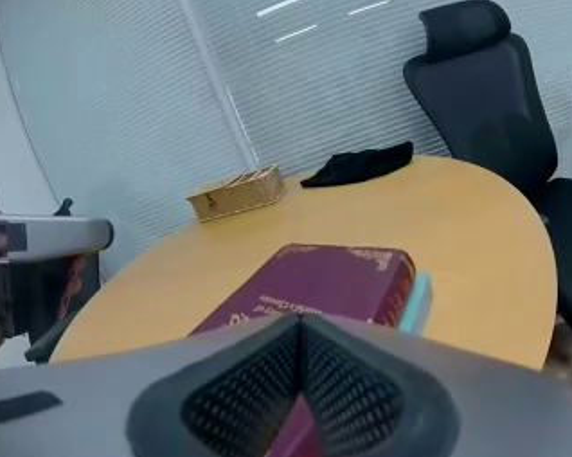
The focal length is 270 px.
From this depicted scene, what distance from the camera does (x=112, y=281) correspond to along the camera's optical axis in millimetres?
708

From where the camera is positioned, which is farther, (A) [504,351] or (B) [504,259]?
(B) [504,259]

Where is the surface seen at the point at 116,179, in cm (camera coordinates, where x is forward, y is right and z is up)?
(109.4, -75.3, 19.3)

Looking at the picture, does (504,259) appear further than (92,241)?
Yes

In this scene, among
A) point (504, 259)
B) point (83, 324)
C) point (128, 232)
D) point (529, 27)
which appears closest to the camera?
point (504, 259)

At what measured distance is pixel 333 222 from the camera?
1.728 feet

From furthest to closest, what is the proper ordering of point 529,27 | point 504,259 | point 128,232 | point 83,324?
point 128,232 > point 529,27 > point 83,324 > point 504,259

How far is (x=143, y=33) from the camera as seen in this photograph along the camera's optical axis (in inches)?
31.64

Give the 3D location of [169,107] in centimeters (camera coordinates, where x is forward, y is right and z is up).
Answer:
(92.9, -45.1, 44.5)

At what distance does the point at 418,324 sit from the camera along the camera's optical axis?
23.4 cm

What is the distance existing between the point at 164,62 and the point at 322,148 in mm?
683

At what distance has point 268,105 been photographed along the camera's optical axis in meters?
0.90

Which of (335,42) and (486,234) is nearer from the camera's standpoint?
(486,234)

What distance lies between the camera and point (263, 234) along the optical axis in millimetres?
608

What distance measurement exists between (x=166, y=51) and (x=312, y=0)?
0.56m

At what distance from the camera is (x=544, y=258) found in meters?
0.23

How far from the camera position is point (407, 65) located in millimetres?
667

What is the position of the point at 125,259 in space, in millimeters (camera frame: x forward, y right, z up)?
(1295, -805, -178)

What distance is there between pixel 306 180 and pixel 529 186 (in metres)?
0.77

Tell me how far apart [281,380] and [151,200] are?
1181 millimetres

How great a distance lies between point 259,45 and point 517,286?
0.96m

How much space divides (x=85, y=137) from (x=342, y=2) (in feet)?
3.90

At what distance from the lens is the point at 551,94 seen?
2.307 feet
